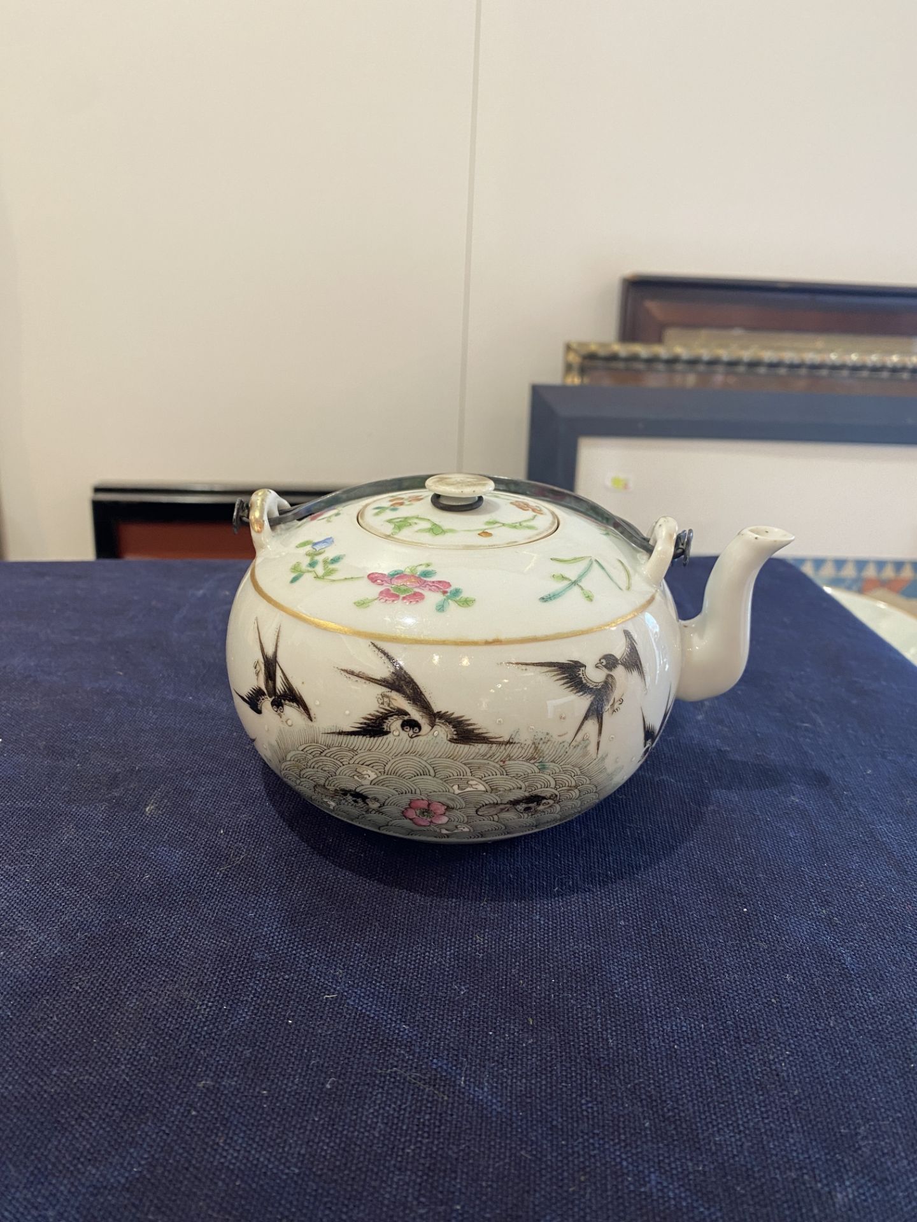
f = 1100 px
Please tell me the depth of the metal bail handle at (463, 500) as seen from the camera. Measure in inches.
14.9
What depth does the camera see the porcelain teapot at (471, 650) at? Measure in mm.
330
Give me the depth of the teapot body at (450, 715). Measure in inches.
13.0
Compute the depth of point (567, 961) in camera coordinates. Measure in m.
0.338
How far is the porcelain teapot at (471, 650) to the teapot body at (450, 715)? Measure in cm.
2.0
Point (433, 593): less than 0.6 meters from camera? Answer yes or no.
yes
